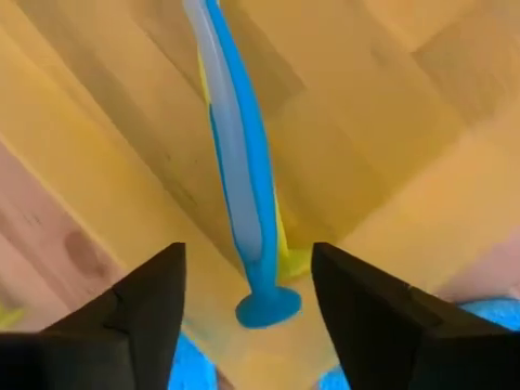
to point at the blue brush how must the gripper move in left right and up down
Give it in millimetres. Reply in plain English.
To face the blue brush head-on, the hand should translate 3 mm left and 13 mm up.
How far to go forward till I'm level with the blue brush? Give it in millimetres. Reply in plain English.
Only counting the approach direction, the blue brush is forward of the fingertip plane by 26 mm.
